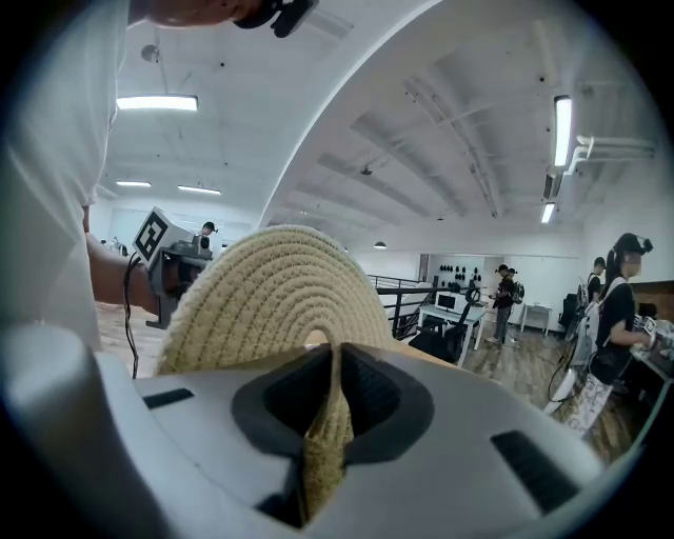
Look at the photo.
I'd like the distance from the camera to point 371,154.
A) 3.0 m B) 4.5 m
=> A) 3.0 m
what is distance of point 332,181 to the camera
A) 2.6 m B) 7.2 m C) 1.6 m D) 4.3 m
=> D) 4.3 m
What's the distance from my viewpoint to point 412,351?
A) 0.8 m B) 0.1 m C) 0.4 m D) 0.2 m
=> A) 0.8 m
